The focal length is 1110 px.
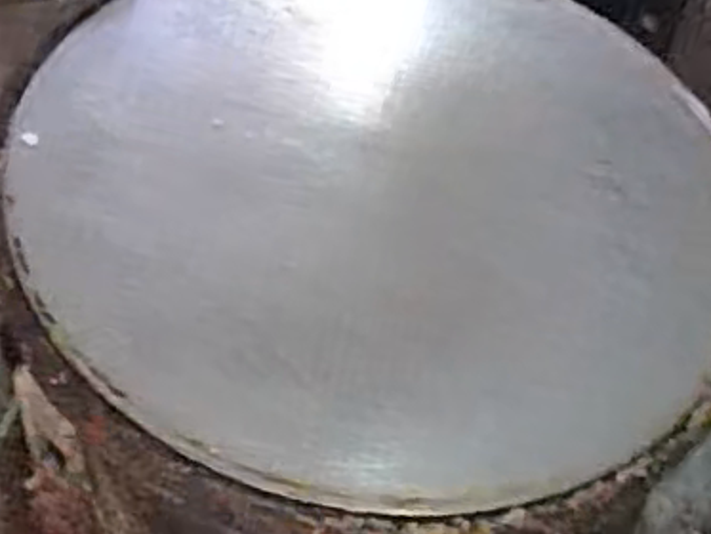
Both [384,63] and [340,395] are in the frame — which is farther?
[384,63]

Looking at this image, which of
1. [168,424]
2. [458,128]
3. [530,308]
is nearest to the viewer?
[168,424]

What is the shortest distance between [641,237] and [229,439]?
0.245m

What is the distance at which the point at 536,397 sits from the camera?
53.4 centimetres

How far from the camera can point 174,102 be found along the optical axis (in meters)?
0.622

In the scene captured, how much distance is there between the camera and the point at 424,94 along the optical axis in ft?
2.122

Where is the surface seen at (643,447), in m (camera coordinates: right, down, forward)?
(0.132, 0.083, 0.530)

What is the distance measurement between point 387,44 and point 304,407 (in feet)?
0.826

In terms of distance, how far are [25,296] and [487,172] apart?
254mm

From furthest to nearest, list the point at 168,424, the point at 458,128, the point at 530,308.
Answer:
1. the point at 458,128
2. the point at 530,308
3. the point at 168,424

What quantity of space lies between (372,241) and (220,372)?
11.0 centimetres

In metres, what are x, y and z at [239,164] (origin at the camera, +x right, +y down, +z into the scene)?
(-0.062, -0.055, 0.592)

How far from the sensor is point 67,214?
56.7 centimetres

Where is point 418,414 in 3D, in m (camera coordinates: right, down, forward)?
(0.029, 0.069, 0.523)

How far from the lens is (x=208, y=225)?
0.570m

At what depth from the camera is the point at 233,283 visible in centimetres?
55.2

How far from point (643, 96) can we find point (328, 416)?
0.289 metres

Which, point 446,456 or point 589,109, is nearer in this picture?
point 446,456

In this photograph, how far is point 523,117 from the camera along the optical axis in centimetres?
64.3

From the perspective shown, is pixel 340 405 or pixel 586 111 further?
pixel 586 111

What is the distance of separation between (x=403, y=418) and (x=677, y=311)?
14.9 cm

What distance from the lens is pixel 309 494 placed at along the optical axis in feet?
1.617

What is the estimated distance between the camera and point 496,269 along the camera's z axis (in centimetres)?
57.3
